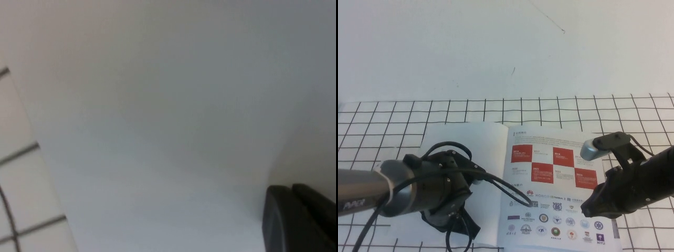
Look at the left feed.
<question>What's the range from the camera to the white page at (158, 132)? Tell me briefly.</question>
<answer>It's 5.4 in away.</answer>
<question>What's the range from the camera to the spot at (320, 124)? Tell me briefly.</question>
<answer>It's 4.6 in away.</answer>
<question>What's the range from the camera to the spot at (160, 100)? Tell me briefly.</question>
<answer>It's 5.3 in away.</answer>
<question>What's the range from the camera to the spot at (87, 21)? Tell me briefly.</question>
<answer>It's 5.4 in away.</answer>
<question>What's the range from the camera to the spot at (53, 188)? Tell me briefly.</question>
<answer>It's 6.3 in away.</answer>
